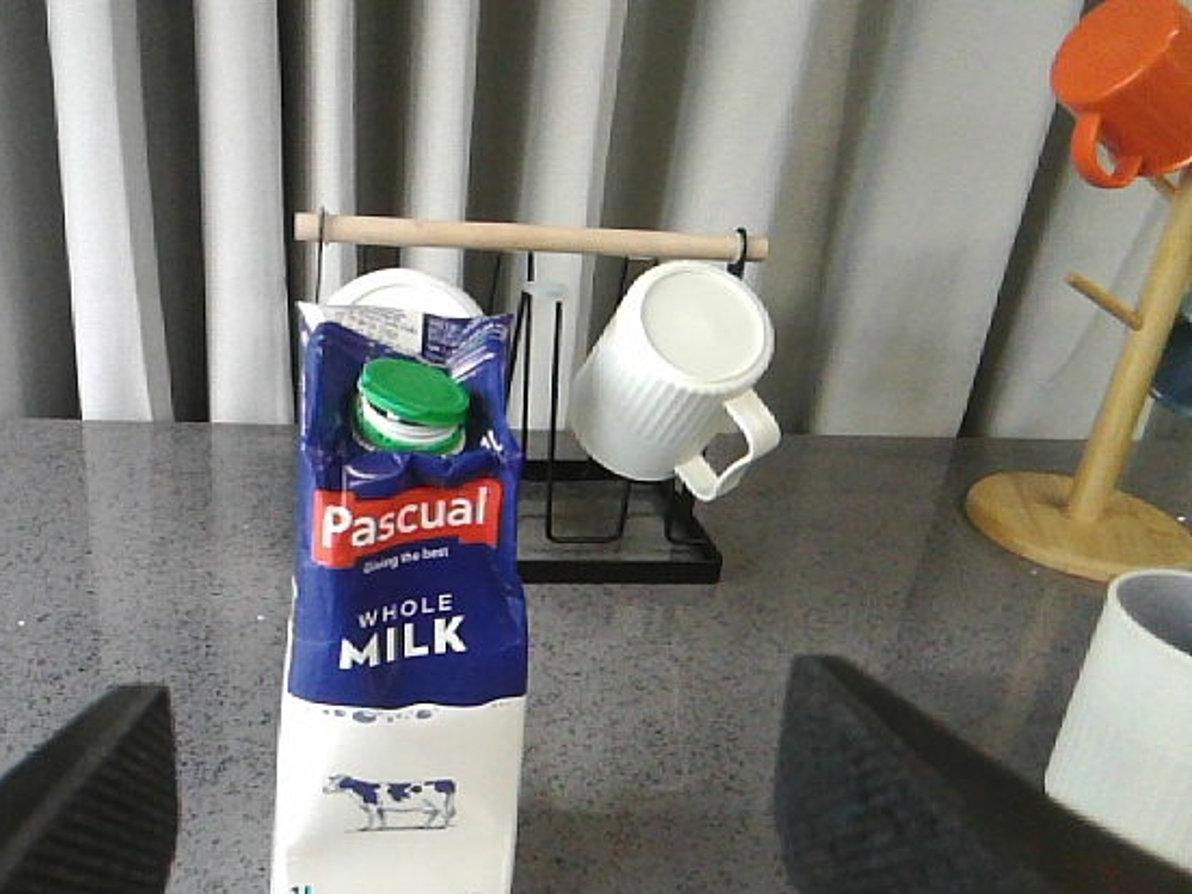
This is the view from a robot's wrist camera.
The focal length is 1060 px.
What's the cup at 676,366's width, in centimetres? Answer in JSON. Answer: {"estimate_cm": 9.7}
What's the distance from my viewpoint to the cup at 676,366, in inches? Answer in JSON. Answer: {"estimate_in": 19.5}
